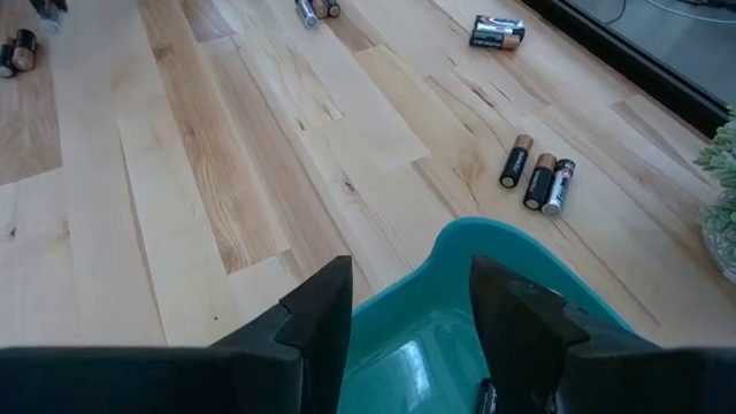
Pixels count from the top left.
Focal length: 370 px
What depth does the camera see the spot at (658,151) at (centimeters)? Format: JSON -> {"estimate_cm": 30.7}
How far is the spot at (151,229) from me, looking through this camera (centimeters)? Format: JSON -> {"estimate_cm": 25.5}
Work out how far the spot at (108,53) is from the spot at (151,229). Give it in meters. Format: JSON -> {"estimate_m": 0.227}
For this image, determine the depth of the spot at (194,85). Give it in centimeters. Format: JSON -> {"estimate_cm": 33.9}
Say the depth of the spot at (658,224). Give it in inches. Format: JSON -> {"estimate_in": 10.5}
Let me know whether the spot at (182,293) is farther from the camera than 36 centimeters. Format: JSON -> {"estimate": false}
